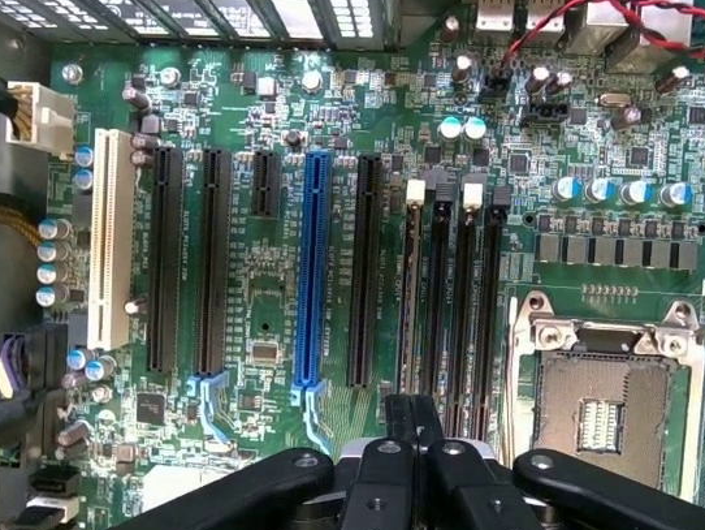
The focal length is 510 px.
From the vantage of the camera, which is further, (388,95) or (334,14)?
(388,95)

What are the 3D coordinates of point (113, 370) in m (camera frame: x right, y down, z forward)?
(-0.100, 0.044, 0.216)

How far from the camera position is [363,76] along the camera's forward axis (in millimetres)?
202

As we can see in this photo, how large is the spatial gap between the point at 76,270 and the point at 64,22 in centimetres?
9.6

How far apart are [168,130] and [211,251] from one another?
0.053 meters

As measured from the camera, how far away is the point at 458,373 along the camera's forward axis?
0.199 m

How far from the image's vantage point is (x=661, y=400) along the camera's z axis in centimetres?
19.3

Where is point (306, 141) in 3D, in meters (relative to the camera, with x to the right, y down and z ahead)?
(-0.018, -0.049, 0.205)

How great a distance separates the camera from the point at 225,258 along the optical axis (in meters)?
0.208

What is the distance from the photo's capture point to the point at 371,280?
200 mm

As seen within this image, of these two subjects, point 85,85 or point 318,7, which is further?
point 85,85

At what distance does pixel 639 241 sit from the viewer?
7.41 inches

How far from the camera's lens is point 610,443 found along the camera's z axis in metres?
0.196

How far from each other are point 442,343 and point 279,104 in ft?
0.378

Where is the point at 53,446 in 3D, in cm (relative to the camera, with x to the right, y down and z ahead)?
(-12.2, 7.4, 21.1)

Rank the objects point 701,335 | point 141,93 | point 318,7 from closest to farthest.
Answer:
point 318,7 → point 701,335 → point 141,93

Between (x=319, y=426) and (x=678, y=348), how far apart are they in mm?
142

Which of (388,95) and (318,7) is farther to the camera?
(388,95)

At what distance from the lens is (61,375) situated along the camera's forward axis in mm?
213

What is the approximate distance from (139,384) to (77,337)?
0.032 metres

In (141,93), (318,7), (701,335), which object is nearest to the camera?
(318,7)

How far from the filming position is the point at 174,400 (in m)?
0.215

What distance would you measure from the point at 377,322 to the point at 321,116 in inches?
3.33
